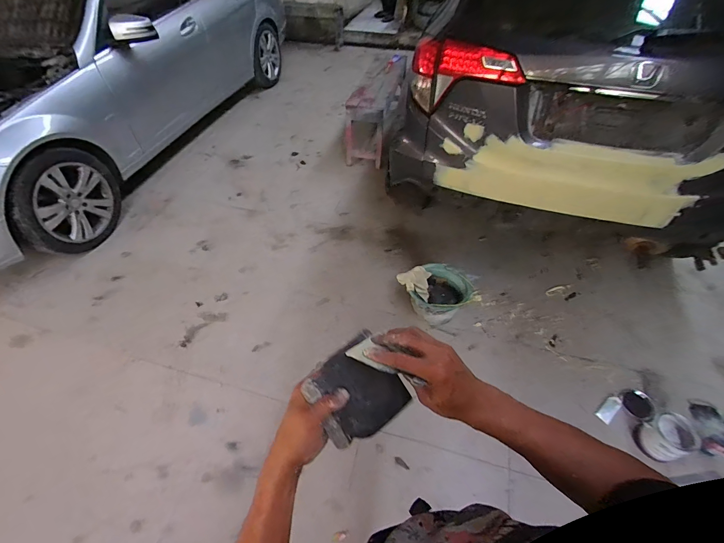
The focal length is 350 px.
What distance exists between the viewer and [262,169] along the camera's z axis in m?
2.637

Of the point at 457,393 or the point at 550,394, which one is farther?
the point at 550,394

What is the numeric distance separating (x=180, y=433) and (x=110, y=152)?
1.701m

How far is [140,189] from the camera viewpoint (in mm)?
2406

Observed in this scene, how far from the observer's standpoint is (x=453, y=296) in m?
1.798

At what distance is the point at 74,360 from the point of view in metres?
1.566

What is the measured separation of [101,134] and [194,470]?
1893 mm

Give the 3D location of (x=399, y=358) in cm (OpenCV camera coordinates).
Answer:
(4.3, 10.0, 39.8)

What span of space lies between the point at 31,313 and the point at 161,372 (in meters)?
0.723

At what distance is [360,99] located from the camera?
2289 millimetres

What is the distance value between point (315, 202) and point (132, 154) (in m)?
1.193

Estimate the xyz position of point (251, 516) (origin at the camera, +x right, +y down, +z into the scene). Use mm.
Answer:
(-119, 264, 373)

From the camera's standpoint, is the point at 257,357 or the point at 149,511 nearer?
the point at 149,511

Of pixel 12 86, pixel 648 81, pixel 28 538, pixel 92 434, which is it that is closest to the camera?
pixel 648 81

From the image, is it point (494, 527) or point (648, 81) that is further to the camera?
point (648, 81)

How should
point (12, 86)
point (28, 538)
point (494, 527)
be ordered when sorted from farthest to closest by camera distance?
point (12, 86) > point (28, 538) > point (494, 527)

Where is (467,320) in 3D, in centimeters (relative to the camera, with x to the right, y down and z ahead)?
(52.8, 24.3, 172.8)

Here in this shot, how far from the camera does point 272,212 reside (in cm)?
225.8

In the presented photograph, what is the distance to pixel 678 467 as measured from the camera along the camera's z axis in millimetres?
1256

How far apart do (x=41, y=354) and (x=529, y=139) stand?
222.4cm

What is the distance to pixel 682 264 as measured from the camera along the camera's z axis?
1.749 metres

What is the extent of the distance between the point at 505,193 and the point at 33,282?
7.851ft

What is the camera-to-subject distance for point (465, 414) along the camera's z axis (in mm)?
395
